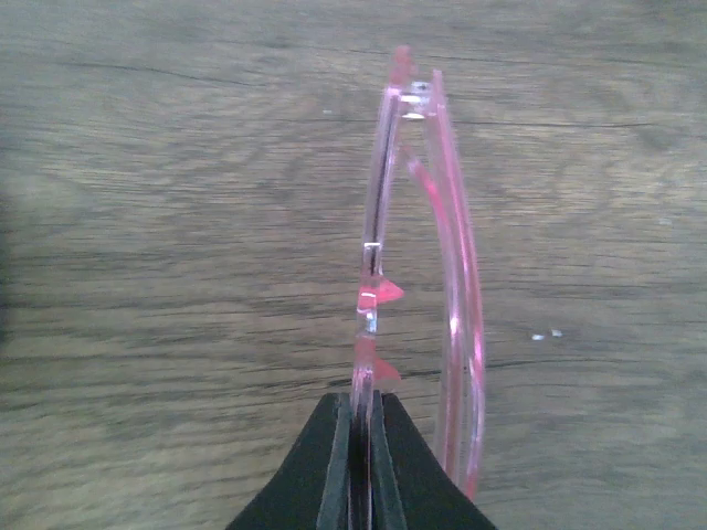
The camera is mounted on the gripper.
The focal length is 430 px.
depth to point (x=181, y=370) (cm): 14.5
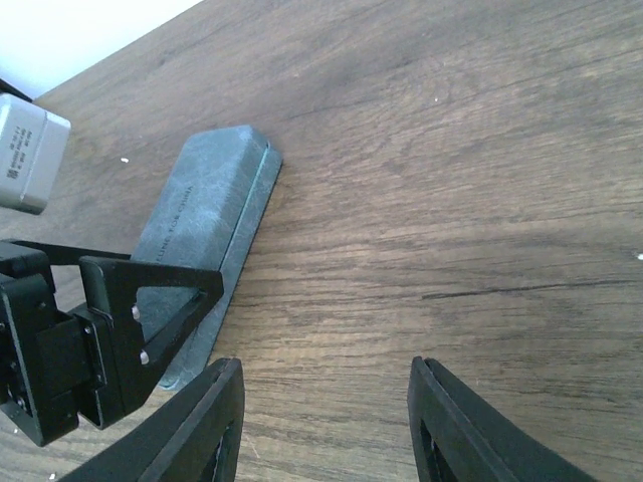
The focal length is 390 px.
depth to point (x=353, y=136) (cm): 24.5
